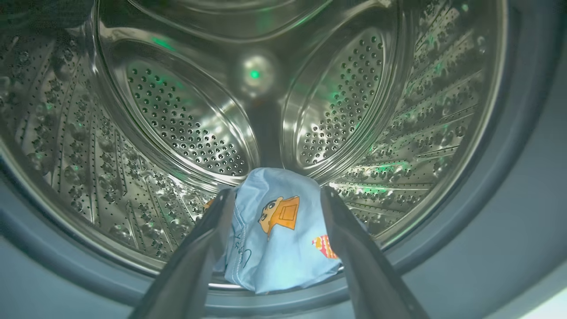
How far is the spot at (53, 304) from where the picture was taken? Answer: Approx. 131 mm
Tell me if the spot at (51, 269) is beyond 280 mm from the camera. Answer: No
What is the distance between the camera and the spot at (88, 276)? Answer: Approx. 166 mm
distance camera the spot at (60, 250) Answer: Approx. 159 mm
